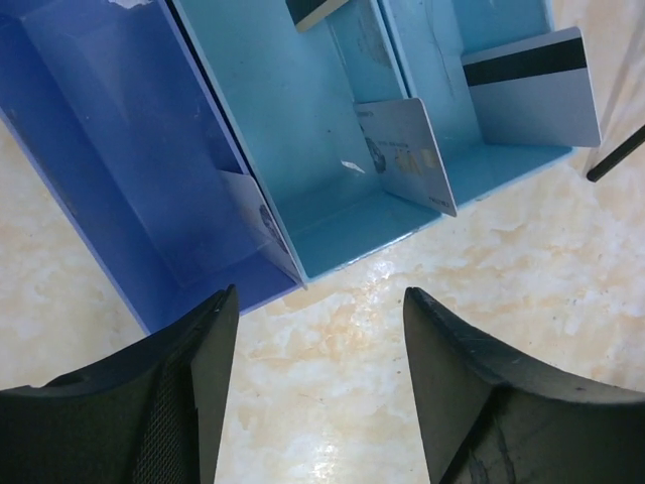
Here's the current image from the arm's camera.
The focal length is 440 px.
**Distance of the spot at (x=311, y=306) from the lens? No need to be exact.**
11 inches

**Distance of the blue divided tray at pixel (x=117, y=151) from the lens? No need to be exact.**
9 inches

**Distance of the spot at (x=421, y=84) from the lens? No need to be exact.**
10 inches

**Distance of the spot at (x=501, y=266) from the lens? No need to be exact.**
12 inches

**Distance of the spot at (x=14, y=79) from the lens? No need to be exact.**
7 inches

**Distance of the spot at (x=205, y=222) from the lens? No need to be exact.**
10 inches

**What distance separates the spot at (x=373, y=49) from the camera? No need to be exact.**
8 inches

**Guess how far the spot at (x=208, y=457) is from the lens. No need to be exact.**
4 inches

